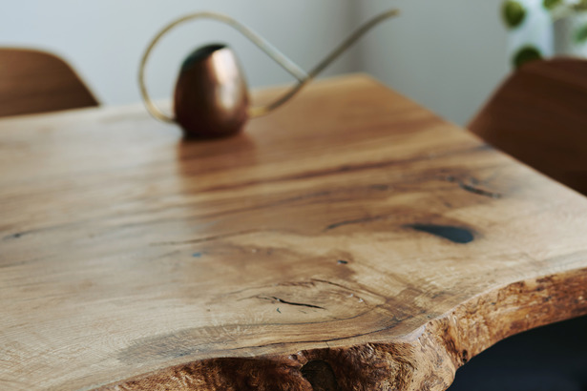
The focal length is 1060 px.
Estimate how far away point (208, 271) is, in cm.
99.6
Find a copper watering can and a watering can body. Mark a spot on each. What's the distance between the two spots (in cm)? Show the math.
Copper watering can: pixel (226, 82), depth ≈ 131.8 cm
Watering can body: pixel (211, 93), depth ≈ 131.0 cm
Difference in the image plane ≈ 2.3 cm
Depth difference = 131.8 − 131.0 = 0.8 cm
Straight-line distance = √(difference in the image plane² + depth difference²) = √(2.3² + 0.8²) = 2.4 cm
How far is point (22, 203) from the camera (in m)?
1.152
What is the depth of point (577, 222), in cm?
104.5
